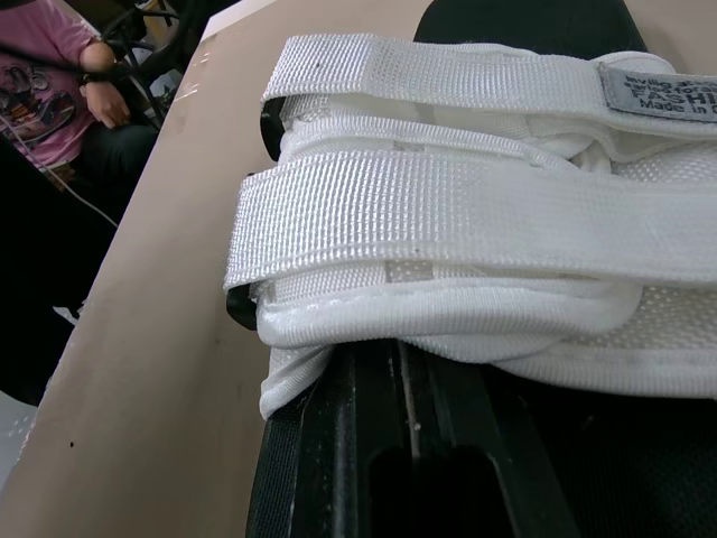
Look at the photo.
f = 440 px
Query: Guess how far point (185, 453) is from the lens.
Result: ~117 millimeters
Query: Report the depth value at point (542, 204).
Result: ~67 millimeters
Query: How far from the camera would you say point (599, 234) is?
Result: ~65 millimeters
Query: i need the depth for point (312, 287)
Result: ~63 millimeters
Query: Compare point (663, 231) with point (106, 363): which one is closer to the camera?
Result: point (663, 231)
